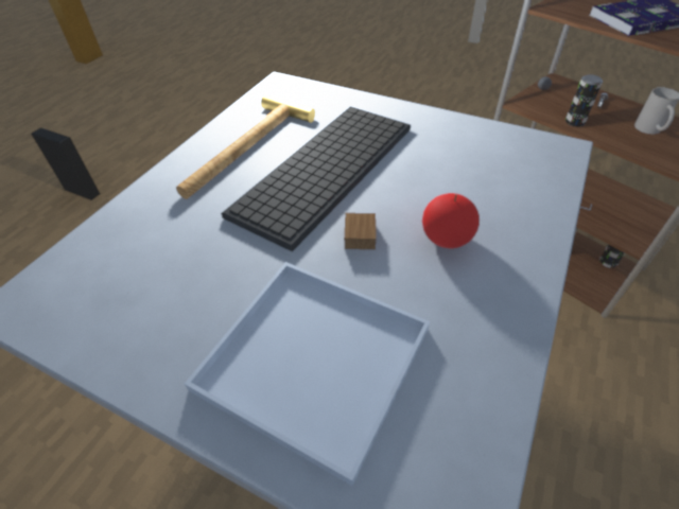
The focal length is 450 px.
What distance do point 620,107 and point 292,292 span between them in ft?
4.262

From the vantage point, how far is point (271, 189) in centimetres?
68.2

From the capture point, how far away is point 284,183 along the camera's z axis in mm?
690

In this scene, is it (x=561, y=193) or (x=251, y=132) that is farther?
(x=251, y=132)

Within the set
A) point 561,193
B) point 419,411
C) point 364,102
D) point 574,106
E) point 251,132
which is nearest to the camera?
point 419,411

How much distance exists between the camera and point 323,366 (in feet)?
1.616

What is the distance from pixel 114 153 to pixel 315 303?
2.065m

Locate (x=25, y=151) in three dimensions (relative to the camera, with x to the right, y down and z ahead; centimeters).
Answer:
(-157.4, -51.9, 224.2)

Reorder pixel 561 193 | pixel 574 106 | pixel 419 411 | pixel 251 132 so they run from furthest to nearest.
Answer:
pixel 574 106, pixel 251 132, pixel 561 193, pixel 419 411

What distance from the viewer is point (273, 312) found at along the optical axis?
54.3cm

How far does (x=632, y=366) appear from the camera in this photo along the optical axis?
1.374 m

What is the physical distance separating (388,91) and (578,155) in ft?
6.505

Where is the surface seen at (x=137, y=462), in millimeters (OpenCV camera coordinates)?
(-549, 566, 1212)

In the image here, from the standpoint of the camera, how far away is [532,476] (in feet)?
3.831

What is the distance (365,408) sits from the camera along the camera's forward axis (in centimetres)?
45.9

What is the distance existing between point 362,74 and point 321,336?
251.3cm

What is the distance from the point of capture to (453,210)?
56.6 centimetres

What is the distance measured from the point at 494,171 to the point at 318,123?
331 millimetres

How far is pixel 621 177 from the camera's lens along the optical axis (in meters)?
1.998

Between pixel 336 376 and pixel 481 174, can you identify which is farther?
pixel 481 174

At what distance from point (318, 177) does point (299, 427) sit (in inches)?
15.24

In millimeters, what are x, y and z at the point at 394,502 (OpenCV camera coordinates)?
(49, 223, 403)
